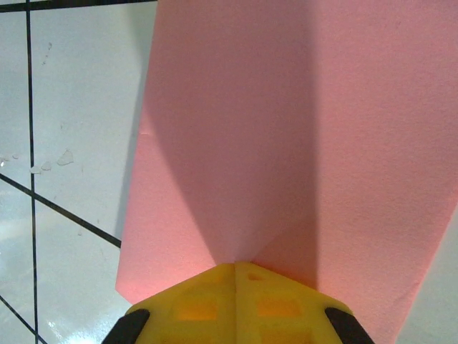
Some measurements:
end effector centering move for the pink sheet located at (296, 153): right 1.7 cm, up 4.3 cm
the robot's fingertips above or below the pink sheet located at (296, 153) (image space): below
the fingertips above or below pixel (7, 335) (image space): above
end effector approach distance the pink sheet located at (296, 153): 0.5 cm
